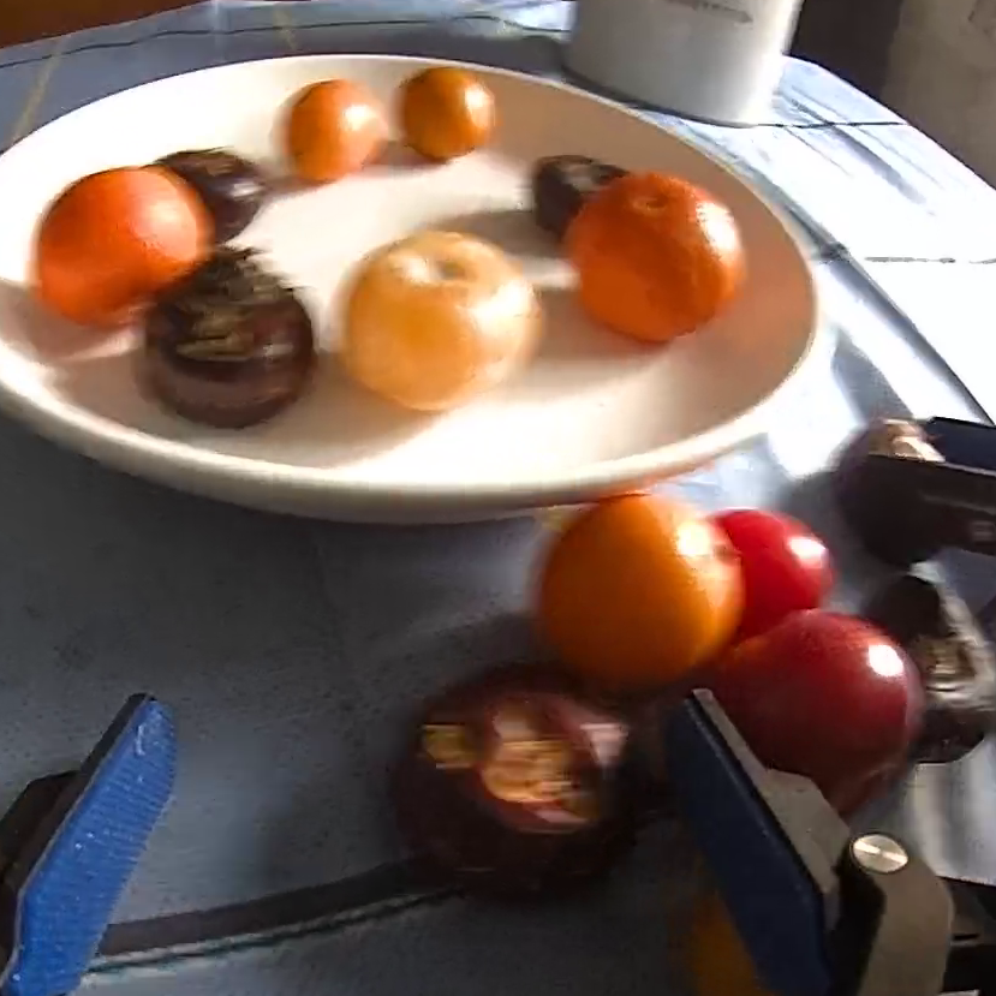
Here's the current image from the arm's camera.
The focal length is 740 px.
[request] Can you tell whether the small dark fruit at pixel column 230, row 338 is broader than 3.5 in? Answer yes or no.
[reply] no
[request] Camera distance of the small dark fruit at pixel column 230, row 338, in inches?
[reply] 5.7 in
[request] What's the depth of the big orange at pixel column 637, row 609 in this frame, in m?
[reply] 0.114 m
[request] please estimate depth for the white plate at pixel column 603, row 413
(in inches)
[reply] 6.8 in
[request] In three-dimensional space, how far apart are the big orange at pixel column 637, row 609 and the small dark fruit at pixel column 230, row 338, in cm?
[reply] 9.4 cm
